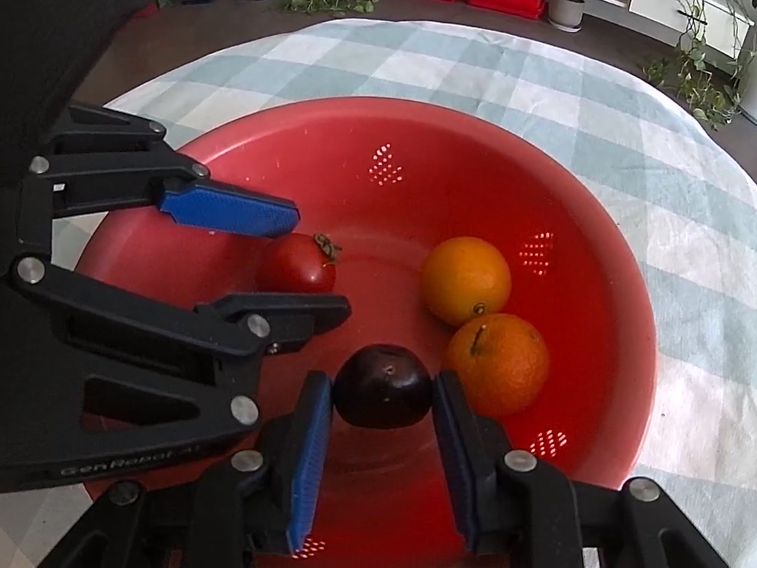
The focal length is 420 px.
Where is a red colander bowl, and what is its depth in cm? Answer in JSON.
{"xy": [619, 239], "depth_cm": 12.8}
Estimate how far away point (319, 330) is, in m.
0.148
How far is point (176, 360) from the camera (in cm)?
9.3
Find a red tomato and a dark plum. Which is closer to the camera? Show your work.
Red tomato: pixel (300, 263), depth ≈ 15.9 cm
Dark plum: pixel (382, 387), depth ≈ 11.2 cm
Compare the depths: 11.2 < 15.9
Answer: dark plum
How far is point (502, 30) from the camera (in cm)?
147.1
